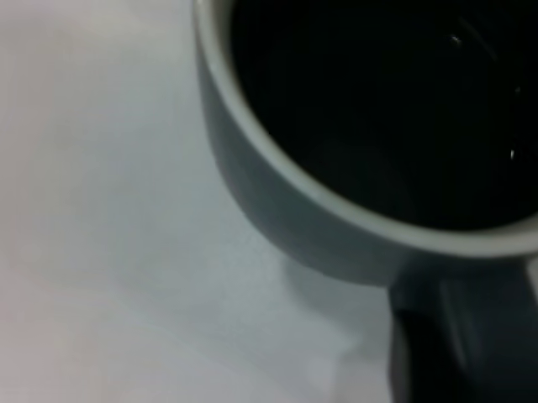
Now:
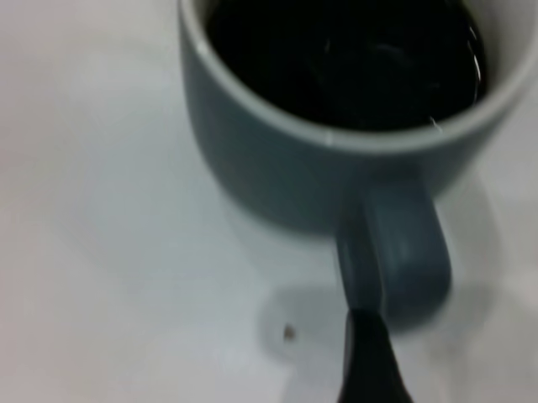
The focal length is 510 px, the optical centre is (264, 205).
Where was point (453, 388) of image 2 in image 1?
out of view
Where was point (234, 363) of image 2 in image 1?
out of view
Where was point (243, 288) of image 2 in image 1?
out of view
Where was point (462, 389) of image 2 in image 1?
out of view
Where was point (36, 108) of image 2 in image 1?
out of view
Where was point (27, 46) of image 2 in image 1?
out of view
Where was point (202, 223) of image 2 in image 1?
out of view
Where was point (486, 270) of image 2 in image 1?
out of view
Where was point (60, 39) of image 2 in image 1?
out of view
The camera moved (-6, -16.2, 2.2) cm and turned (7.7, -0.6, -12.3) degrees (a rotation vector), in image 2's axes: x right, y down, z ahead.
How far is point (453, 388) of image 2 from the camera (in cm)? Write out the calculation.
In image 1: out of view, so can't triangulate
Depth by eye ≈ 19.0 cm
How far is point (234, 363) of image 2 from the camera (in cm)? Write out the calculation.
In image 1: out of view, so can't triangulate
Depth by eye ≈ 19.2 cm
